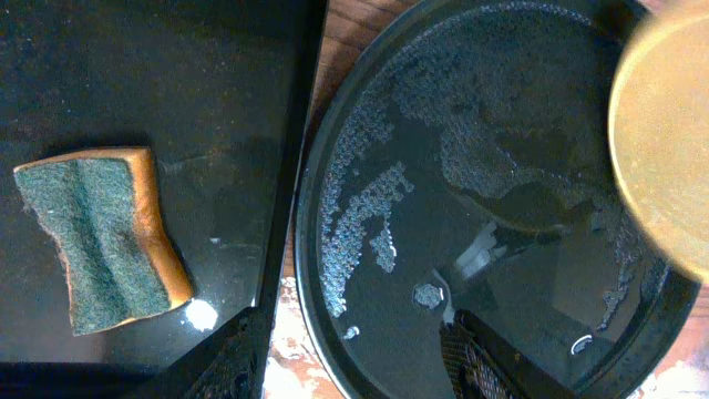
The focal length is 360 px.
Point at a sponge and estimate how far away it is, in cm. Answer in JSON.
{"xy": [86, 188], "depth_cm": 17.4}
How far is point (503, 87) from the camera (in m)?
0.26
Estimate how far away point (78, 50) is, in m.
0.19
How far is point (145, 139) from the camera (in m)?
0.20
